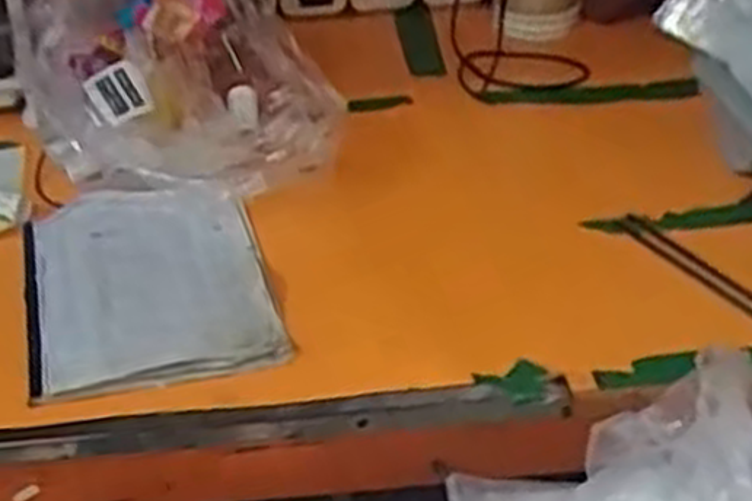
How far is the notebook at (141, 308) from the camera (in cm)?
102.7
